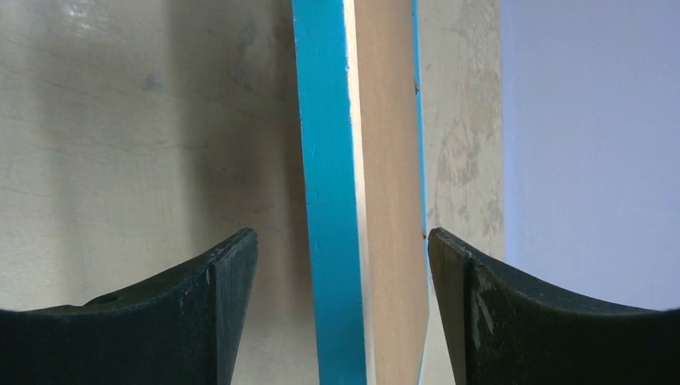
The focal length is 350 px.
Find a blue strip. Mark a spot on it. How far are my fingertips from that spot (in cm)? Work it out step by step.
Where the fingertips would meet: pixel (342, 234), depth ≈ 15.0 cm
Blue strip: pixel (317, 44), depth ≈ 12.4 cm
Ahead = object depth − fingertip depth = 12.4 − 15.0 = -2.6 cm
Right of the fingertips ≈ -0.9 cm
Down from the fingertips ≈ -7.0 cm
Distance = √(ahead² + right² + down²) = √((-2.6)² + (-0.9)² + (-7.0)²) = 7.5 cm
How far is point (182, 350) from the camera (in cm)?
8.1
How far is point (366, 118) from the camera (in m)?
0.138
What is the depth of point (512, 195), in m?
0.606
